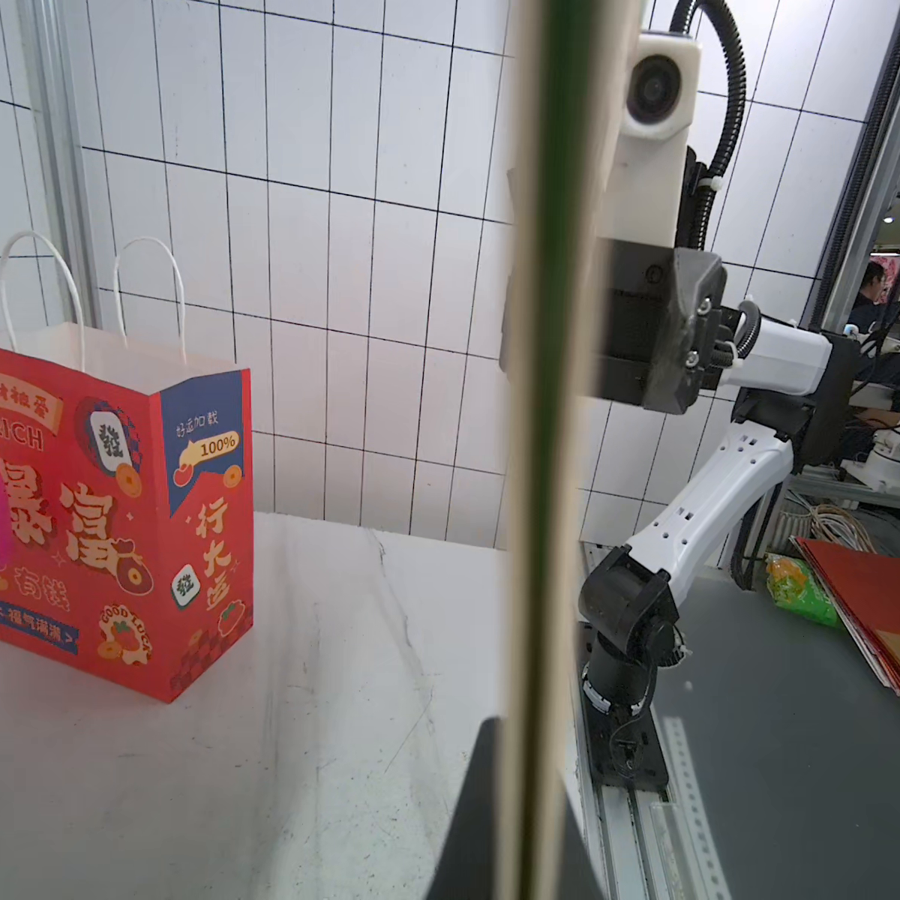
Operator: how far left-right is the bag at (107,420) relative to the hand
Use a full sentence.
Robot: The arm's lateral step to align the jaws with the bag at (107,420) is 0.286 m to the left.
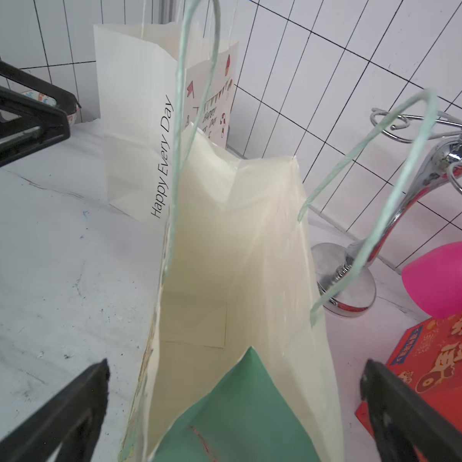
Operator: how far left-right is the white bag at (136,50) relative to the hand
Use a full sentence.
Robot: The arm's lateral step to align the jaws with the white bag at (136,50) is 0.119 m to the left.
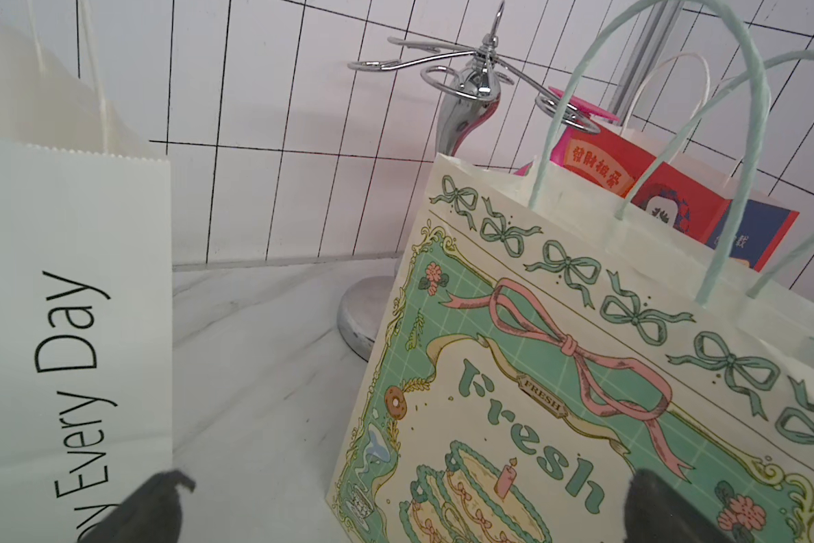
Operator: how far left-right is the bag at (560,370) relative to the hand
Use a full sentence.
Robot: The arm's lateral step to align the jaws with the bag at (560,370) is 0.080 m to the right.
